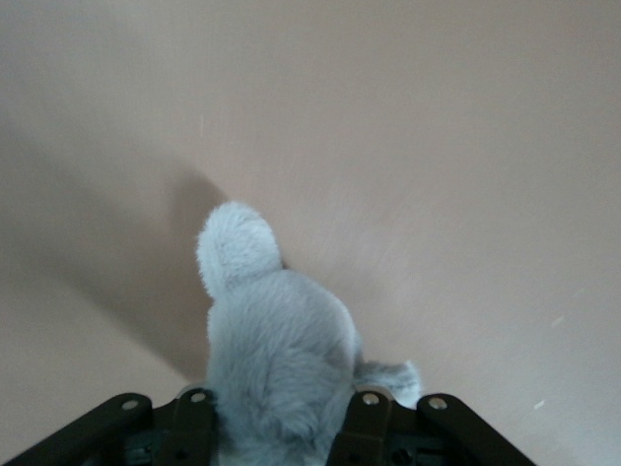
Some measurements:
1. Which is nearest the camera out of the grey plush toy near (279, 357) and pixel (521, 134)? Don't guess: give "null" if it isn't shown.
The grey plush toy near (279, 357).
